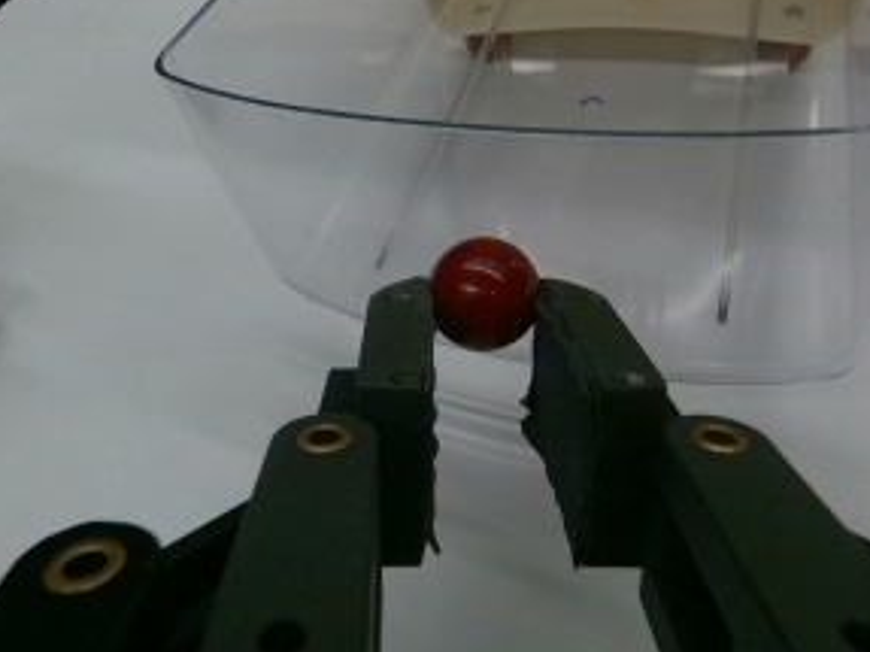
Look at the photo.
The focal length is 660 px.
Relative to the camera, the small red knob at (486, 289) sits at a depth of 9.4 centimeters.
The physical width of the small red knob at (486, 289) comes out to 1.5 centimeters.
